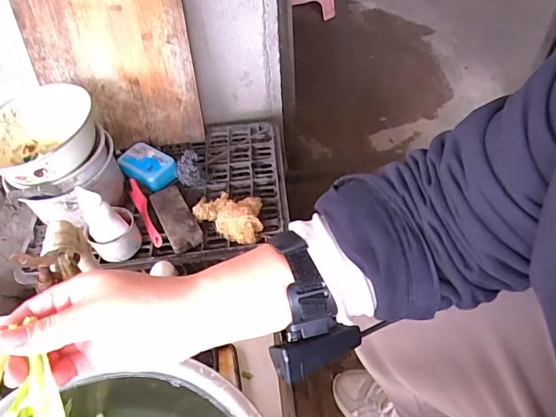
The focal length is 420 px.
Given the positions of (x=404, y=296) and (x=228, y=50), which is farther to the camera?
(x=228, y=50)

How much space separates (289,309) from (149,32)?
2.264 feet

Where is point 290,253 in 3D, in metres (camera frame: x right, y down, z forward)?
(0.009, 0.032, 0.299)

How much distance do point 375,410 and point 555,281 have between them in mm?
557

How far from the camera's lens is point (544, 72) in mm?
245

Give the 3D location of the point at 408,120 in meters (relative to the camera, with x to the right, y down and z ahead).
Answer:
(0.430, -0.291, 1.417)

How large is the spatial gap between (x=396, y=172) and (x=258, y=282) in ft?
0.446

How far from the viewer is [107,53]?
807 millimetres

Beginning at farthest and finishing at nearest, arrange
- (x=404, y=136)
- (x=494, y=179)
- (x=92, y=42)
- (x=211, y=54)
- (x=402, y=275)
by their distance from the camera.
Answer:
1. (x=404, y=136)
2. (x=211, y=54)
3. (x=92, y=42)
4. (x=402, y=275)
5. (x=494, y=179)

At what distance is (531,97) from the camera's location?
24.5 cm

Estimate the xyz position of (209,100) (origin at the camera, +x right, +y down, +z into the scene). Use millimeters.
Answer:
(-167, -263, 1029)

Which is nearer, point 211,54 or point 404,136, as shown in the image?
point 211,54

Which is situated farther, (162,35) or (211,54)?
(211,54)

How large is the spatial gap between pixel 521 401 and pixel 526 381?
0.056 ft

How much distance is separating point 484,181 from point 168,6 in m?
0.709

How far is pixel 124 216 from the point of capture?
0.726m

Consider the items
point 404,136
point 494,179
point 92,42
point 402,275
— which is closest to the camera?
point 494,179

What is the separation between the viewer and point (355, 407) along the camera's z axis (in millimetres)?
737

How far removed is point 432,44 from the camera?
6.045 ft

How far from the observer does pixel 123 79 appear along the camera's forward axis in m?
0.837

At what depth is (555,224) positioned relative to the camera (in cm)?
22.0

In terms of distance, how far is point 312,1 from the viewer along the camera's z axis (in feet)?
7.639

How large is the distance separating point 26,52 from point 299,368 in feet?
2.605
